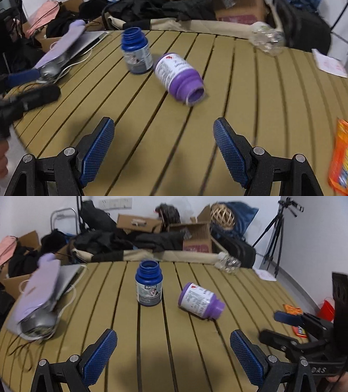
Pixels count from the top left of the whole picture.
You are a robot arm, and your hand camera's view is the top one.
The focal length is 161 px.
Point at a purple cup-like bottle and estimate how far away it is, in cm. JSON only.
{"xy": [178, 79], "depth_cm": 26.2}
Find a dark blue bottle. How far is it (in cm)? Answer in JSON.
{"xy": [136, 55], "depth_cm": 33.8}
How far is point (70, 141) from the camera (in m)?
0.249
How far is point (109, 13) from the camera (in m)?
0.735
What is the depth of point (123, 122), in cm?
27.2
